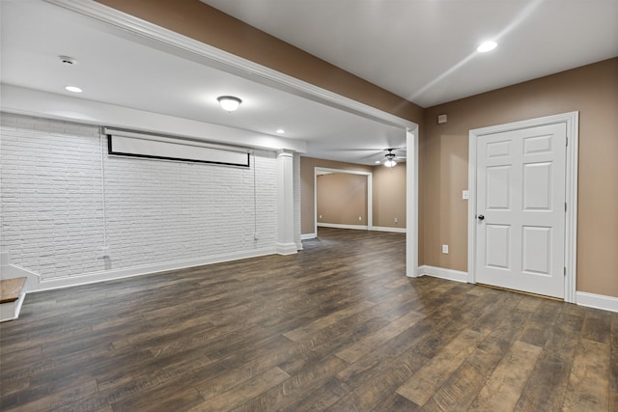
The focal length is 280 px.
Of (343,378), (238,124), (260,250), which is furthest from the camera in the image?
(260,250)

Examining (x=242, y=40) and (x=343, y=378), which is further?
(x=242, y=40)

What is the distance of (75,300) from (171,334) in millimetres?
1788

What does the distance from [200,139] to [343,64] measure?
321 centimetres

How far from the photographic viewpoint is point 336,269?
474 cm

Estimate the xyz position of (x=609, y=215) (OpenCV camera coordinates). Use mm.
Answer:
(3118, 100, 2879)

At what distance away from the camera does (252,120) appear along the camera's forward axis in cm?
477

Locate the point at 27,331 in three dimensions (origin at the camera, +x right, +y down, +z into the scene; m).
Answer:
(-2.57, 1.15, 2.54)

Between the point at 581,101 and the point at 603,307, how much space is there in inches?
86.7

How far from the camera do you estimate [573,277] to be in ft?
10.1

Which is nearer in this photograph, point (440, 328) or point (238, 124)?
point (440, 328)

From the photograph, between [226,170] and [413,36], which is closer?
[413,36]

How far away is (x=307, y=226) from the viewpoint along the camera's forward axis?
28.6 ft

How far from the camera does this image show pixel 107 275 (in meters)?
4.18

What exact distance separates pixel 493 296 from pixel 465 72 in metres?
2.64

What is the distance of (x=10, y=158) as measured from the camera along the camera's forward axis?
3521mm

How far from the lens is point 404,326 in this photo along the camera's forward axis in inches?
101

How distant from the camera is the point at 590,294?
2986mm

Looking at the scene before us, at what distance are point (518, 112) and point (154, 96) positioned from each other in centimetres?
466

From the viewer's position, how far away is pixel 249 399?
1.64 metres

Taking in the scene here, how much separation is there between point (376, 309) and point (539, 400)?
150cm

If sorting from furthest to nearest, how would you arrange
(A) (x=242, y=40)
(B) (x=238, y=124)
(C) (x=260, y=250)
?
(C) (x=260, y=250) → (B) (x=238, y=124) → (A) (x=242, y=40)

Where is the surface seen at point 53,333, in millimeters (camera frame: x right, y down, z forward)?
(-2299, 1147, 2500)
